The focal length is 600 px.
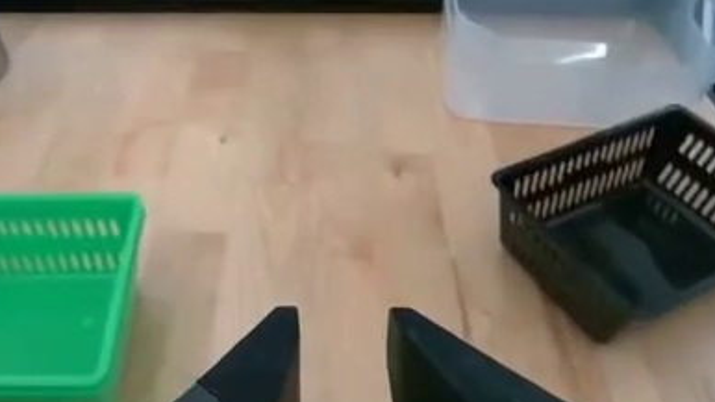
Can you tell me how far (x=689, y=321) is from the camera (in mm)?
356

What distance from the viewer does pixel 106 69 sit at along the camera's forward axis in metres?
0.496

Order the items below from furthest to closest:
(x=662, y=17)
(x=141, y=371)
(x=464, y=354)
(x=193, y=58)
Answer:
(x=662, y=17)
(x=193, y=58)
(x=141, y=371)
(x=464, y=354)

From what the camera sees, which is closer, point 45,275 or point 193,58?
point 45,275

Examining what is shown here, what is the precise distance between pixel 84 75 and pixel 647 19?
0.503 m

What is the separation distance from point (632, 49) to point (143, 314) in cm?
47.2

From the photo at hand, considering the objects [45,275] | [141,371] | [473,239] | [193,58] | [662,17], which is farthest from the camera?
[662,17]

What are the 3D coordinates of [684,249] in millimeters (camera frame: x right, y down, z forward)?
(200, 31, 394)

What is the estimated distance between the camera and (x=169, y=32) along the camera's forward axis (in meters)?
0.542

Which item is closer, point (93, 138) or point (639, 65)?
point (93, 138)

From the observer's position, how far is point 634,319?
30.4 centimetres

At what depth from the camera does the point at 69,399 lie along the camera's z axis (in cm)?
23.7

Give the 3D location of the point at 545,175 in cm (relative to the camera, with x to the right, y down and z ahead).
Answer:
(11.1, -1.5, 37.7)

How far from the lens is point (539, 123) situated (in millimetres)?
480

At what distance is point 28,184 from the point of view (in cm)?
39.5

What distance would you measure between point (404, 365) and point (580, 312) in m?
0.270

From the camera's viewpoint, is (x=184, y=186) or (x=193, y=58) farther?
(x=193, y=58)

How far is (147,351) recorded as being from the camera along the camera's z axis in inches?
12.25

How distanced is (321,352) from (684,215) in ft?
0.846

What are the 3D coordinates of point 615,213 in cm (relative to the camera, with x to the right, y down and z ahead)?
(16.6, 0.9, 41.3)

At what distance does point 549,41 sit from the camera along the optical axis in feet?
1.845

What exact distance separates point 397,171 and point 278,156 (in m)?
0.085

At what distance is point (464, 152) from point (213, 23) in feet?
0.887
